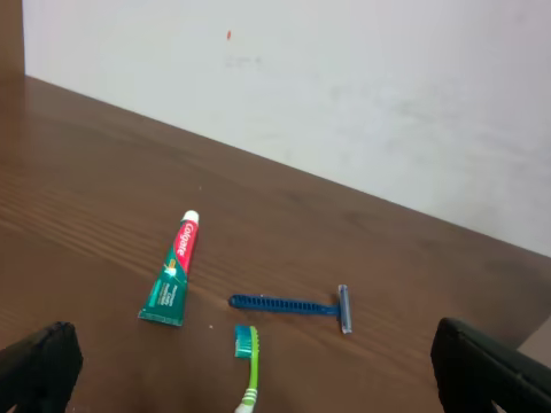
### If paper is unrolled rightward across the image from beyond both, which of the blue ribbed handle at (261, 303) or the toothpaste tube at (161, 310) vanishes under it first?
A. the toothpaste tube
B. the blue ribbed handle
A

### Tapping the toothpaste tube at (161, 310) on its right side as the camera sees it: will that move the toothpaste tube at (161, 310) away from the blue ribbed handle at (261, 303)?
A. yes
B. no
A

